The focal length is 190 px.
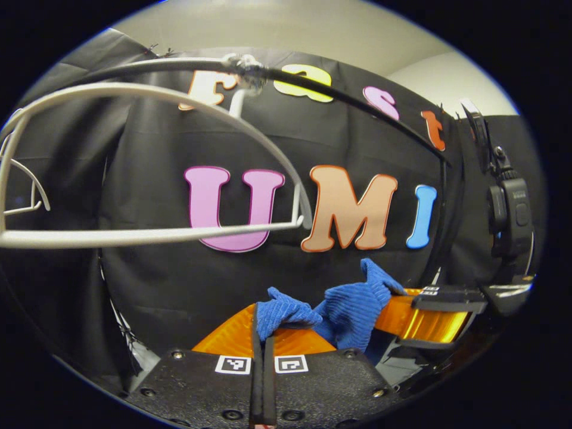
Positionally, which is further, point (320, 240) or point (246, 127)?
point (320, 240)

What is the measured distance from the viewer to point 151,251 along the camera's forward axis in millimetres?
463

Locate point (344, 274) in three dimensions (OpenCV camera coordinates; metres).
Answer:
(0.190, 0.214, 0.556)

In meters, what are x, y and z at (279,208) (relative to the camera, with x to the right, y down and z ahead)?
(-0.019, -0.018, 0.534)

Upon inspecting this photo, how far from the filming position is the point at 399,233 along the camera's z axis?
23.13 inches

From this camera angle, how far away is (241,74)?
0.399 feet

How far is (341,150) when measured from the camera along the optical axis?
54.7cm

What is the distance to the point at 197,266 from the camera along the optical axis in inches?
19.03

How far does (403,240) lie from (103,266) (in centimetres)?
110.5

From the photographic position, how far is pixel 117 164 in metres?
0.444

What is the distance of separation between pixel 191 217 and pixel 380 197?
58.2cm

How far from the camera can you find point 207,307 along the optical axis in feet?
1.582

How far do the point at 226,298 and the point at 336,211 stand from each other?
43.5 cm

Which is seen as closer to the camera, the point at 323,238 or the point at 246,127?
the point at 246,127

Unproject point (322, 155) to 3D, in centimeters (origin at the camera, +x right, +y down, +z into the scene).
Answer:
(11.3, -19.7, 53.8)

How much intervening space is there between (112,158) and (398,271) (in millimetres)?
1136

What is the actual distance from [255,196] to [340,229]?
10.67 inches

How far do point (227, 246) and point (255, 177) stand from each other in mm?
233

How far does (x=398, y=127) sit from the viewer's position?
0.696 feet

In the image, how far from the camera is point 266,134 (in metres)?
0.517

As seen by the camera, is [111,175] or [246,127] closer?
[246,127]
